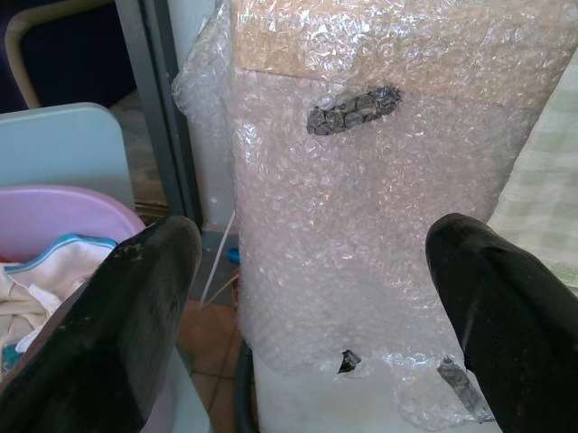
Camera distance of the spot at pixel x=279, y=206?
The camera is 25.3 cm from the spot at pixel x=279, y=206.

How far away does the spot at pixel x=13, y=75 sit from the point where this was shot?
107.9 cm from the camera.

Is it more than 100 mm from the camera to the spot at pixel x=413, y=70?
Yes.

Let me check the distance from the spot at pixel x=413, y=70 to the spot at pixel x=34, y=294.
Roughly 41.1 cm.

